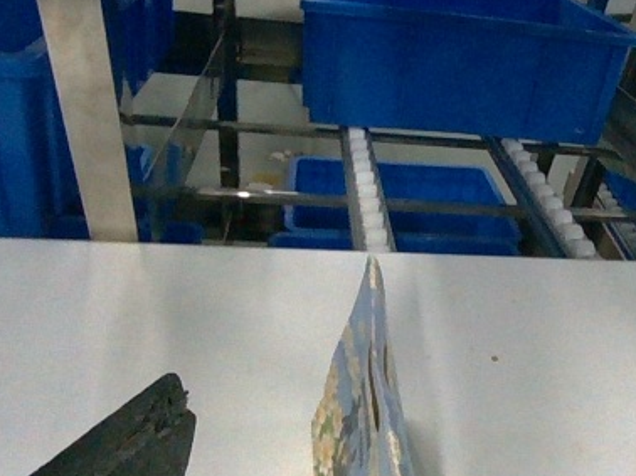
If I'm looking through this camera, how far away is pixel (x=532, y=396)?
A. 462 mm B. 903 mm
A
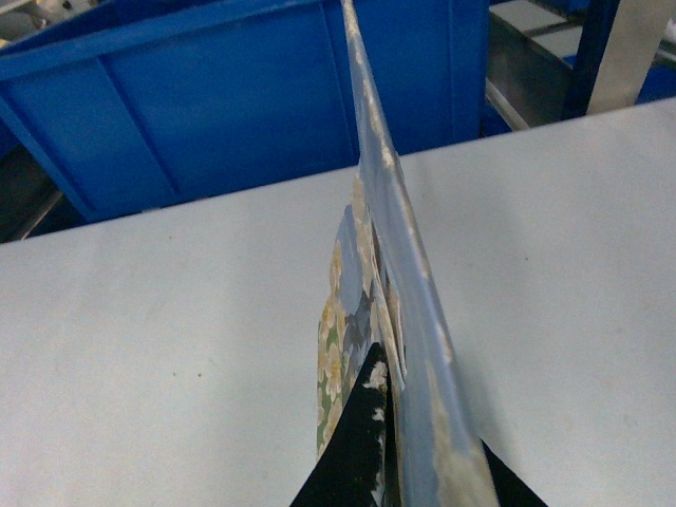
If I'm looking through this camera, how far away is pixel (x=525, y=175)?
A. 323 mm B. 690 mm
A
